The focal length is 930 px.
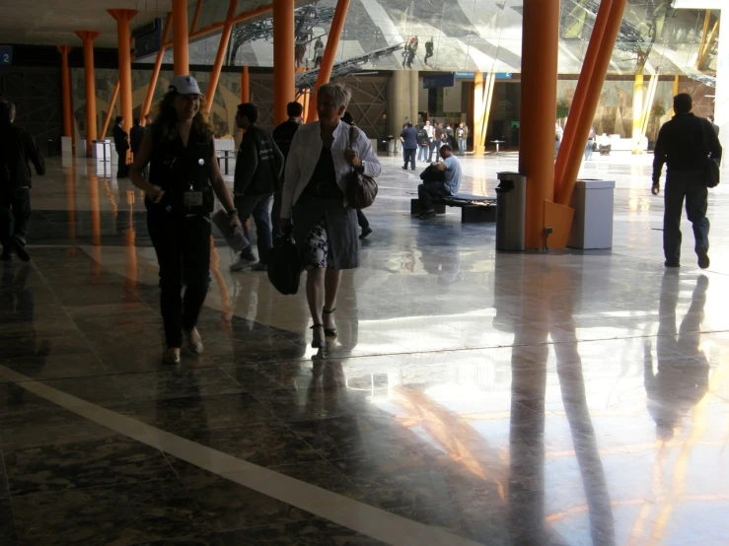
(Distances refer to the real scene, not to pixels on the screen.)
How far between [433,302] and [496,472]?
12.6 feet

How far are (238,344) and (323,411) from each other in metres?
1.58

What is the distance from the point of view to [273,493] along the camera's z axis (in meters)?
3.63

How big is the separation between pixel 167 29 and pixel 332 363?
27.1 metres

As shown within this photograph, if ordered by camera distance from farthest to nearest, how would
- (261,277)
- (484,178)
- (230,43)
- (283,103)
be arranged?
(230,43)
(484,178)
(283,103)
(261,277)

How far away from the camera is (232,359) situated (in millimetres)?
5750

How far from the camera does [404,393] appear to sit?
502 centimetres

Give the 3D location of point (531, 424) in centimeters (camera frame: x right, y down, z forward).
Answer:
(81, 74, 455)

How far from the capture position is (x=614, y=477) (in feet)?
12.6

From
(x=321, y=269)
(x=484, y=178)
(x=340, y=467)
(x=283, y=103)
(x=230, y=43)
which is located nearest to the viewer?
(x=340, y=467)

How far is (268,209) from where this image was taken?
966cm

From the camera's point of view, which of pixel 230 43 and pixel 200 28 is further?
pixel 230 43

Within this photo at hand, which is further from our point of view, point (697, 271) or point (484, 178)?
point (484, 178)

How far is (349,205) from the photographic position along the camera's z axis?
5.84 meters

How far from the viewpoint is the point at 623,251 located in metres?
11.0

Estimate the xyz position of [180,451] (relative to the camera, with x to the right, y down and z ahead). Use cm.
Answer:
(-81, 79, 410)

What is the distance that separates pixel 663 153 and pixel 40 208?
1061cm

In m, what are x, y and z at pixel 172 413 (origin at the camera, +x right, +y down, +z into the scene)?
(-0.96, 0.70, 4.65)

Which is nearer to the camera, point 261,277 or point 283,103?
point 261,277

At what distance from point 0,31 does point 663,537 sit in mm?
37961

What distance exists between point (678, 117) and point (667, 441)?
615 centimetres

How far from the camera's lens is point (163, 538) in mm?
3227

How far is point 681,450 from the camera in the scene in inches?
164
